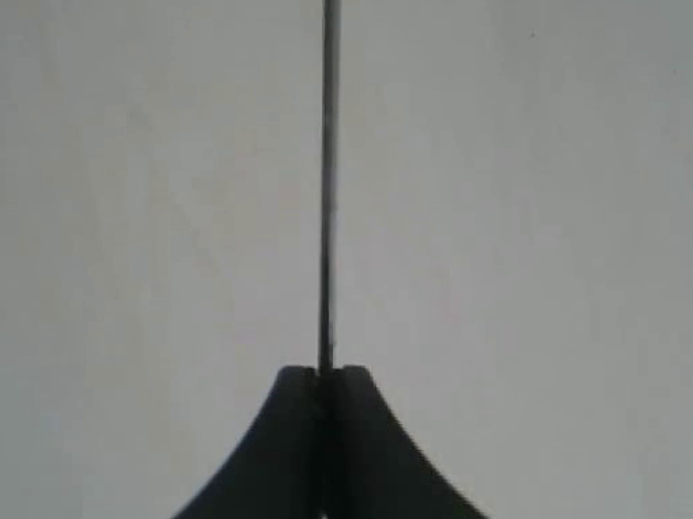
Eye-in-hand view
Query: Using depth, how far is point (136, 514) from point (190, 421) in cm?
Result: Roughly 3.6cm in a straight line.
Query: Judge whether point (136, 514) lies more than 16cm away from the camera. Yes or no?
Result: Yes.
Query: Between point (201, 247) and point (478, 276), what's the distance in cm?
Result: The distance is about 11.6cm.
